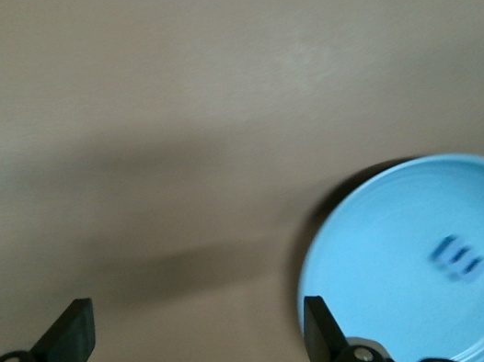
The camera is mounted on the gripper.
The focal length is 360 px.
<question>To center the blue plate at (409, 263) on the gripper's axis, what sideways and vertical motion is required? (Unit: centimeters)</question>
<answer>Right by 15.3 centimetres / down by 2.1 centimetres</answer>
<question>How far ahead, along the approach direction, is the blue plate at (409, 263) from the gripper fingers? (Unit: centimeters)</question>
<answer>10.1 centimetres</answer>
